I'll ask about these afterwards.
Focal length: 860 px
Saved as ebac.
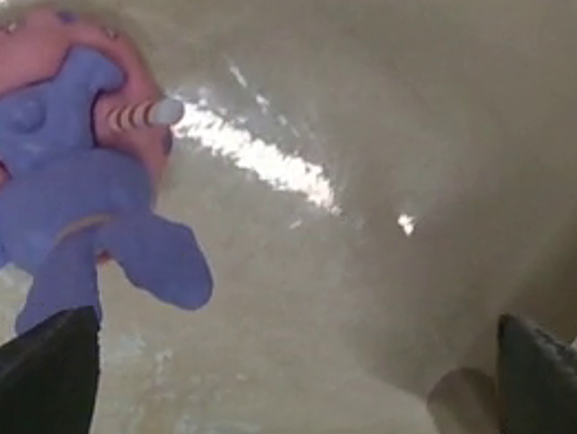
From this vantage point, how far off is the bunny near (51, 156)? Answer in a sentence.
Looking through the camera, the bunny near (51, 156) is about 224 millimeters away.
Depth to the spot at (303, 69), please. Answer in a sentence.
The range from the camera to the spot at (303, 69) is 239 millimeters.
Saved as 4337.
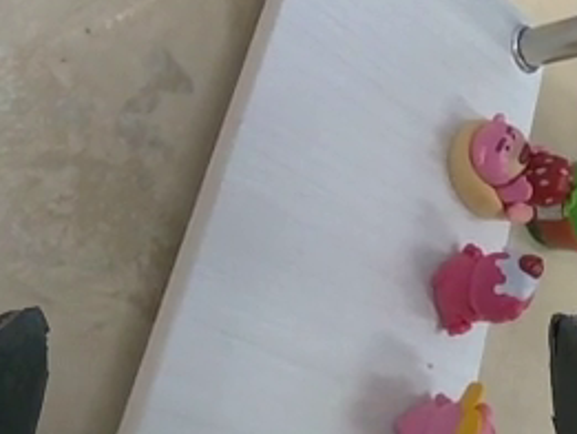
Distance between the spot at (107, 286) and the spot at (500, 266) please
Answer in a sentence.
The distance of the spot at (107, 286) from the spot at (500, 266) is about 198 millimeters.
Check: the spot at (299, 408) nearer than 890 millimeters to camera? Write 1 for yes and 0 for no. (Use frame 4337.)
1
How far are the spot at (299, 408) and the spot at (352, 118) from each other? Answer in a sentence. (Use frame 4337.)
The 3D distance between the spot at (299, 408) and the spot at (352, 118) comes to 148 millimeters.
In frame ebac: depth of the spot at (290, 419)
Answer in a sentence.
The spot at (290, 419) lies at roughly 288 millimeters from the camera.
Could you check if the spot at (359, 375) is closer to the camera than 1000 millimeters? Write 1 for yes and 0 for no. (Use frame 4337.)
1
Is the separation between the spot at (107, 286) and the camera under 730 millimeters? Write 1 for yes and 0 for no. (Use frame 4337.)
1
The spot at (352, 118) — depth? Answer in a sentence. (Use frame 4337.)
From the lens, the spot at (352, 118) is about 446 millimeters away.
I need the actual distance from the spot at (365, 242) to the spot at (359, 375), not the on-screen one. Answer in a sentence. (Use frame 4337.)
distance from the spot at (365, 242) to the spot at (359, 375) is roughly 67 millimeters
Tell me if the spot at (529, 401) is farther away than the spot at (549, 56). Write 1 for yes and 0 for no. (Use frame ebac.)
0
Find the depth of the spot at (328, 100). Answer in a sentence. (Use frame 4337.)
The spot at (328, 100) lies at roughly 436 millimeters from the camera.
